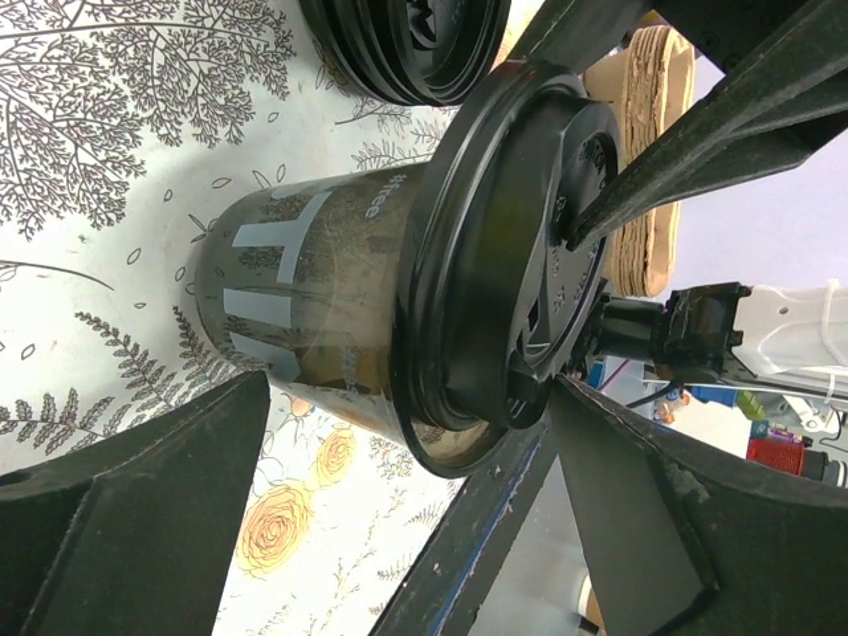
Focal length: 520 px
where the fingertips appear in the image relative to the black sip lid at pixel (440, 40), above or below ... below
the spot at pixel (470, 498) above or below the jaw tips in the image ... below
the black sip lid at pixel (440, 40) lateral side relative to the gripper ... right
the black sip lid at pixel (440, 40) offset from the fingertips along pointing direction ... 14 centimeters
